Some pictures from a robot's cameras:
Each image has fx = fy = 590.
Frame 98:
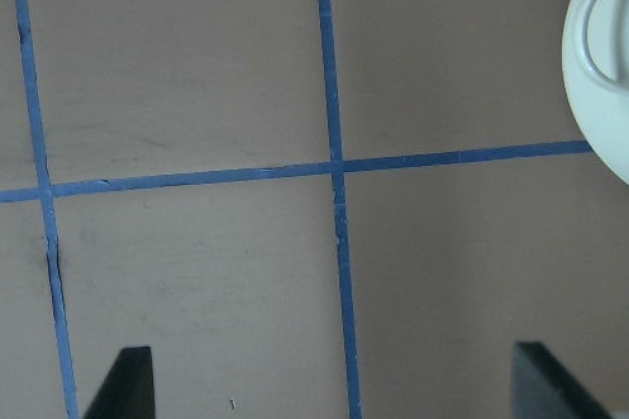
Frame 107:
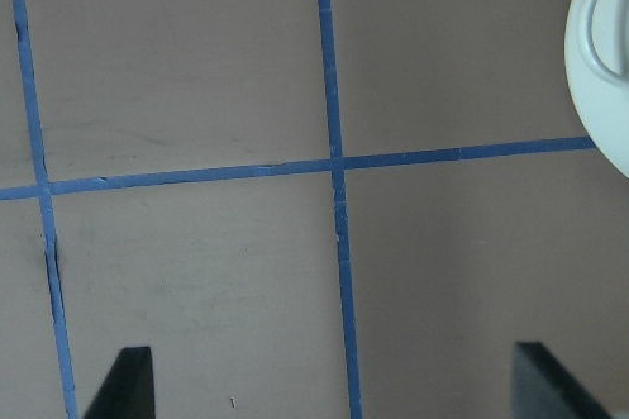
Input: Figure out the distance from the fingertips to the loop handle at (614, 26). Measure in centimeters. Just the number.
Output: 29.3
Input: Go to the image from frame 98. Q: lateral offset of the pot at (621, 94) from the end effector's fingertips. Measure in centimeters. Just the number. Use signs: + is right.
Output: +18.6
